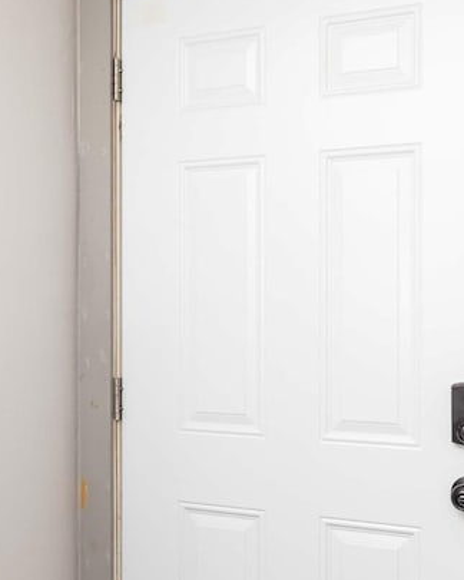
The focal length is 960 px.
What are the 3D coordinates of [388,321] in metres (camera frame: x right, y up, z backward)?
(0.34, -0.07, -2.07)

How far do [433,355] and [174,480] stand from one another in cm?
69

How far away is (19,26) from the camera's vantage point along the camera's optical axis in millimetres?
2210

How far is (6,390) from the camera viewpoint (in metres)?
2.14

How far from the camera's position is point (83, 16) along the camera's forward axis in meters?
2.38

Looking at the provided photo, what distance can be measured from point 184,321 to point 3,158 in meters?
0.56

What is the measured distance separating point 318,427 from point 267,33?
0.90m

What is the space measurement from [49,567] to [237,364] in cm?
67

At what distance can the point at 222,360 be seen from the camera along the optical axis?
2236 millimetres

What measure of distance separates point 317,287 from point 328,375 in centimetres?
20

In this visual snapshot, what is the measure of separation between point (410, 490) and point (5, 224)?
107 centimetres

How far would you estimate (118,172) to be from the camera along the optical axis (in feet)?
7.71

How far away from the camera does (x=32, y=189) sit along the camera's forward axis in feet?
7.34

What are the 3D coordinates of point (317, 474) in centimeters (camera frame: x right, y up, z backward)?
(19, -41, -213)

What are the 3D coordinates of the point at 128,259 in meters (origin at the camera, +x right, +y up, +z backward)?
(-0.26, 0.07, -2.34)

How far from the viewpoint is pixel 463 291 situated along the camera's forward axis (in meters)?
2.00

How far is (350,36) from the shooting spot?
2123 mm

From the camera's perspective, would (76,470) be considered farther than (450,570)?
Yes

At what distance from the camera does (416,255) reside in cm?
205
